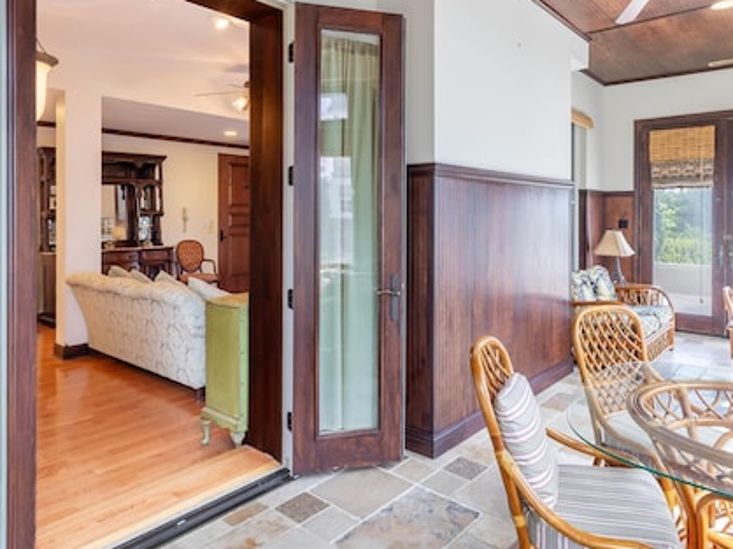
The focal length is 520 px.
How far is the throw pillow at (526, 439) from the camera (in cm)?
150.6
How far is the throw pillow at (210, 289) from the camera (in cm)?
378.5
